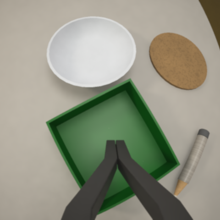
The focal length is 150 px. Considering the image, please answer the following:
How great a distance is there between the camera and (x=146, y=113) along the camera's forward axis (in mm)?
156

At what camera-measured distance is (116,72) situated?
6.84 inches

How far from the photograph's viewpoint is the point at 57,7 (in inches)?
8.42

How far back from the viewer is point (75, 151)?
0.16 meters

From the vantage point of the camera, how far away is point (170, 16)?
8.87 inches

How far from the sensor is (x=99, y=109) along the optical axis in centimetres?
17.3

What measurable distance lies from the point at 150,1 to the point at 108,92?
0.22 metres

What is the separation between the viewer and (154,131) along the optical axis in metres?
0.16

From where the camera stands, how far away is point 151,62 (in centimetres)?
19.4

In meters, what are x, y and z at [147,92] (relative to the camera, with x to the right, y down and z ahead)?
(0.047, -0.022, 0.185)

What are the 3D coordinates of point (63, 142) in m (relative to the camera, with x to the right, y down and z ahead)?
(-0.051, 0.037, 0.160)

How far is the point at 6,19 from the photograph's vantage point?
0.671 feet

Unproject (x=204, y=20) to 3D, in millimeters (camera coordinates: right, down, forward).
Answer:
(200, -187, 235)
